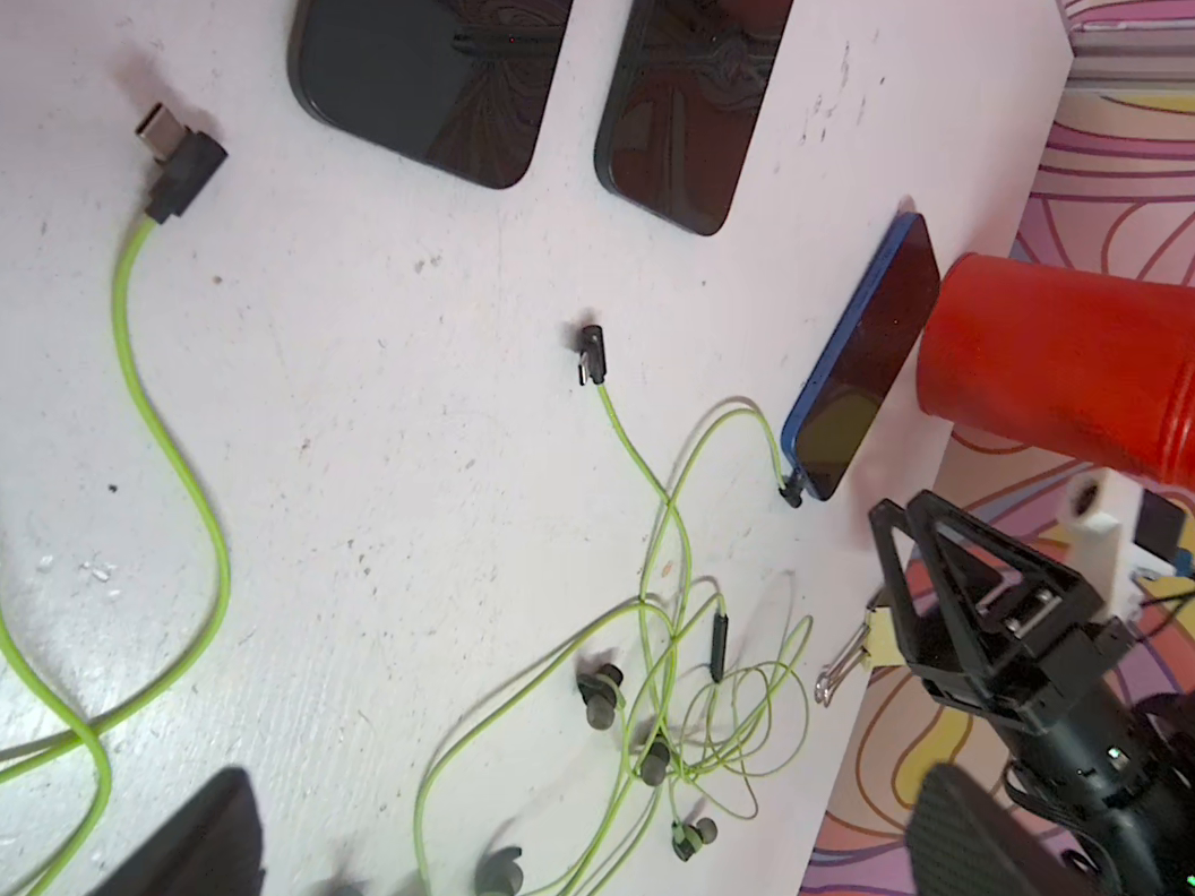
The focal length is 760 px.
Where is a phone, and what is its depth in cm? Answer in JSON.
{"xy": [897, 294], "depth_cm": 41.6}
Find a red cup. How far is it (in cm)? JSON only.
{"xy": [1101, 370], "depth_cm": 41.6}
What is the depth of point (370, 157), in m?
0.193
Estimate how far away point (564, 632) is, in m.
0.297
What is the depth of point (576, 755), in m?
0.324
